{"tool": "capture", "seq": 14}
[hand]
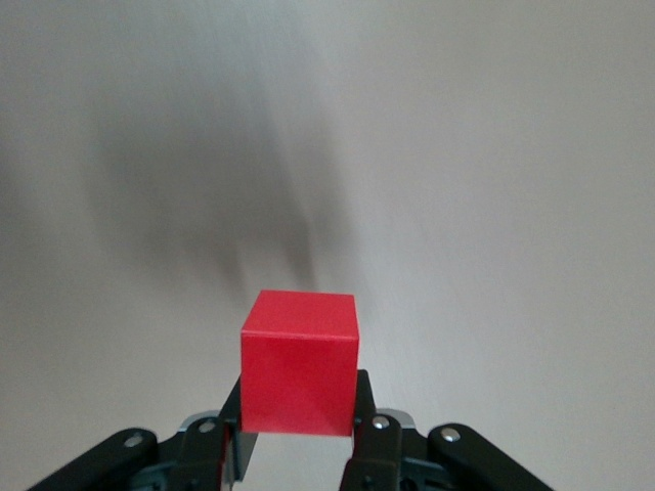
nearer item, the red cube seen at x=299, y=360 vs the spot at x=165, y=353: The red cube seen at x=299, y=360
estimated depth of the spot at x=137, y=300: 22.3 cm
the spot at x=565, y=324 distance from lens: 24.3 cm
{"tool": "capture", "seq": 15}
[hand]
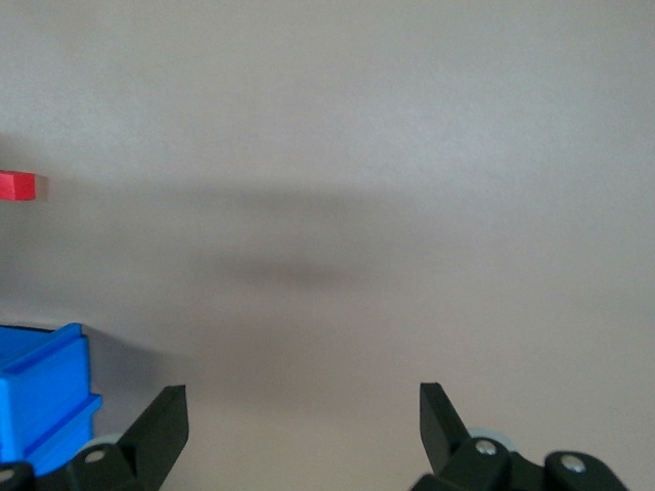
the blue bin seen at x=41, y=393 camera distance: 50.2 cm
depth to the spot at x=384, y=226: 50.1 cm
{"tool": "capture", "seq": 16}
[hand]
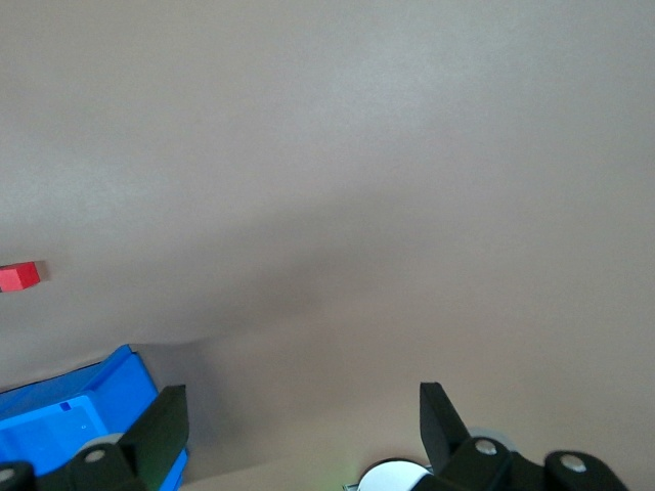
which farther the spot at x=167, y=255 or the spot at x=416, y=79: The spot at x=167, y=255
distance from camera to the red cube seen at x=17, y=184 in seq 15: 52.5 cm
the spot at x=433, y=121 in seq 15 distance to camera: 46.8 cm
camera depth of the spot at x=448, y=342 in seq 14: 23.9 cm
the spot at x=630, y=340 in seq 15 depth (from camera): 49.2 cm
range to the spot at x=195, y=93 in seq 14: 21.8 cm
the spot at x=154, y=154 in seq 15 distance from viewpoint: 51.9 cm
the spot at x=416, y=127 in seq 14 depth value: 22.9 cm
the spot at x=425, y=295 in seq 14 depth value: 23.6 cm
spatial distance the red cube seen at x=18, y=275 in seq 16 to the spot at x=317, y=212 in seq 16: 46.0 cm
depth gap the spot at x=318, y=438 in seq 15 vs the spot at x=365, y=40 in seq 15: 11.8 cm
